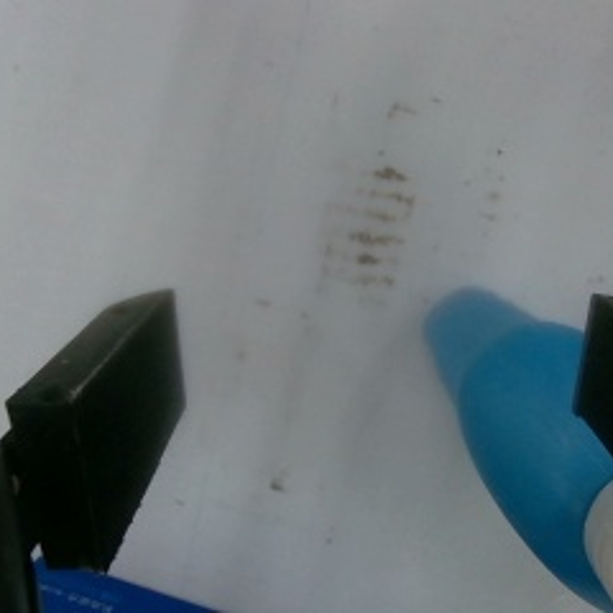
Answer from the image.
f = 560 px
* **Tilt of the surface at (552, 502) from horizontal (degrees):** 49
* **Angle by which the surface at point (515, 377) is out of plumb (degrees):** 36
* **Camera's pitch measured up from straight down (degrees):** 9
